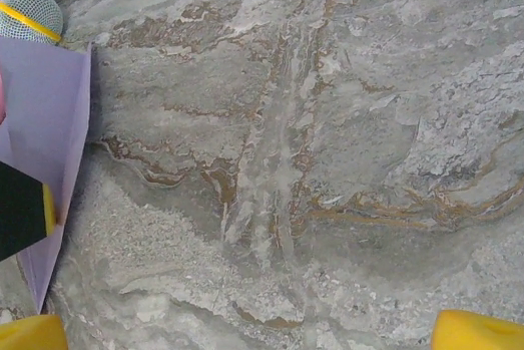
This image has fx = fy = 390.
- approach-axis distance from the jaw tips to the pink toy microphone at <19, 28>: 26.8 centimetres
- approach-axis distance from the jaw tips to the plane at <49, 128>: 21.8 centimetres
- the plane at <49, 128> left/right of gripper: left
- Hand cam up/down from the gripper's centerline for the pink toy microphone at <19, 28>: up
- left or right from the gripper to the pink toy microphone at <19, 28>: left
